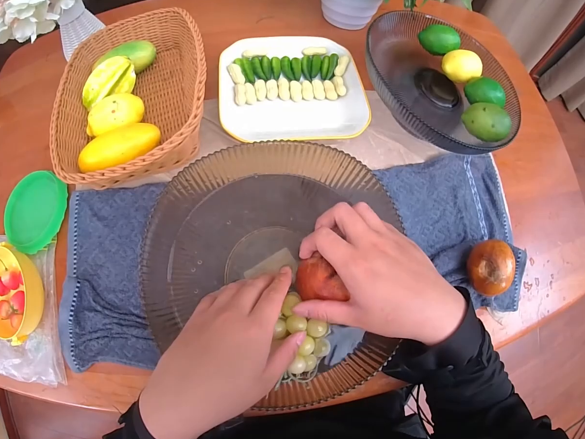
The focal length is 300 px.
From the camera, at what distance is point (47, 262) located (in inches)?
12.11

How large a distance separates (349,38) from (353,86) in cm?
16.3

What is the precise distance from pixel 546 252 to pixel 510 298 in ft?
0.464

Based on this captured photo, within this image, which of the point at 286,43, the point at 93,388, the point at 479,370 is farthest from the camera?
the point at 286,43

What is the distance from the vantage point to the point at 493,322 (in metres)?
0.351

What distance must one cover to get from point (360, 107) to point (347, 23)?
0.735ft

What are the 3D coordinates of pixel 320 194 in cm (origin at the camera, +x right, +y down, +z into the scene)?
(3.5, -3.2, 37.6)

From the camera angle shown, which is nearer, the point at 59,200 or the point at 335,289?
the point at 335,289

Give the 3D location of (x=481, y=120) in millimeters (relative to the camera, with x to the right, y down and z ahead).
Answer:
(246, -125, 316)

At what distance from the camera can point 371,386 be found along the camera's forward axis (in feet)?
1.045

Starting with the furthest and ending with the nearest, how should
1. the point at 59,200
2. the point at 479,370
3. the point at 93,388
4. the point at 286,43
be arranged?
the point at 286,43 > the point at 59,200 > the point at 93,388 > the point at 479,370

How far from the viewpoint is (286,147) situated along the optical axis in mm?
308

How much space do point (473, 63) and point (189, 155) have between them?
0.426 meters

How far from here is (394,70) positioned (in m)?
0.381

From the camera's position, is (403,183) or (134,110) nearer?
(134,110)

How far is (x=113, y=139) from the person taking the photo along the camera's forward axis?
0.974ft

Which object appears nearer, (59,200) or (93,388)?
(93,388)

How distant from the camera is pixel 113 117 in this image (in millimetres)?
317

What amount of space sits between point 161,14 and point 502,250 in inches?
23.55

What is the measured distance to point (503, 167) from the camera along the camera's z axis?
0.419 metres

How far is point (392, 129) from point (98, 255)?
446 millimetres

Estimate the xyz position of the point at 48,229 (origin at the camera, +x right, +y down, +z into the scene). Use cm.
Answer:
(-33.6, 1.6, 31.3)

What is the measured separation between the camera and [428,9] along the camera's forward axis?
544 millimetres
